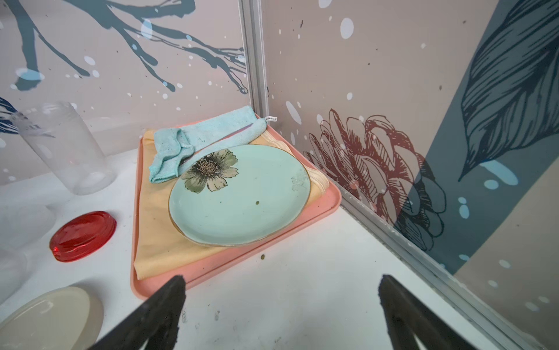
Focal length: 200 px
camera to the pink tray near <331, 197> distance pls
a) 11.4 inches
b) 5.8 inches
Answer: a) 11.4 inches
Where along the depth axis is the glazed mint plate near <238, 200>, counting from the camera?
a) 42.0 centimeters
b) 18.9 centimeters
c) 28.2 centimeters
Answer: c) 28.2 centimeters
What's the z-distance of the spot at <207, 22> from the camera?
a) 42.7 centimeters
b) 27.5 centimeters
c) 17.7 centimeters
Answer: a) 42.7 centimeters
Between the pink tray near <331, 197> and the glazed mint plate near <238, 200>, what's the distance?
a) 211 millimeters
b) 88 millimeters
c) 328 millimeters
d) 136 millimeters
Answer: d) 136 millimeters
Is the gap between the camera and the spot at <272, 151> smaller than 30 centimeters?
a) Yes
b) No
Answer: b) No
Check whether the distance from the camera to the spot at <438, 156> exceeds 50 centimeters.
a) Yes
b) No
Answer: b) No
